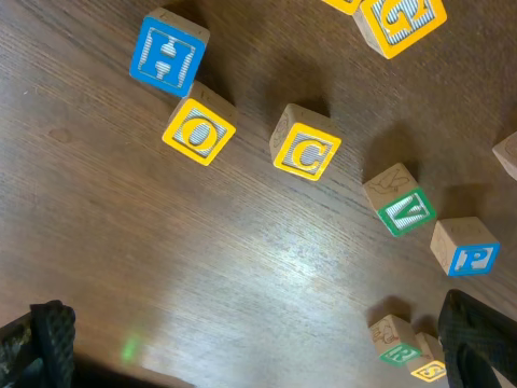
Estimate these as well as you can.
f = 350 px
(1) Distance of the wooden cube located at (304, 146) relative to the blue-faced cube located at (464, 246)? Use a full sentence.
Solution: The Euclidean distance from the blue-faced cube located at (464, 246) to the wooden cube located at (304, 146) measures 14.3 centimetres.
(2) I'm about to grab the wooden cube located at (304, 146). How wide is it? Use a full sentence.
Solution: For the wooden cube located at (304, 146), the width is 3.7 centimetres.
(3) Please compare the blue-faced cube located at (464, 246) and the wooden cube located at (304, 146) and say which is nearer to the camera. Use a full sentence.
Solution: Weighing the blue-faced cube located at (464, 246) against the wooden cube located at (304, 146) for camera distance, the nearer is the wooden cube.
